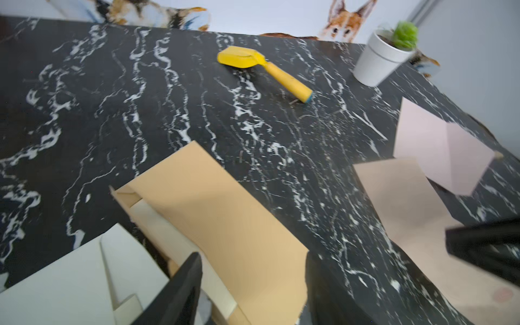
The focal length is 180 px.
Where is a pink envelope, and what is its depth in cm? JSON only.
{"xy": [452, 156], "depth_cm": 35.9}
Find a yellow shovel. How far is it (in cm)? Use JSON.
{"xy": [237, 57], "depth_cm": 34.3}
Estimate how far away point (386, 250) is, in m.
0.231
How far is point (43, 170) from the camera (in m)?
0.194
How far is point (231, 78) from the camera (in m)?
0.342
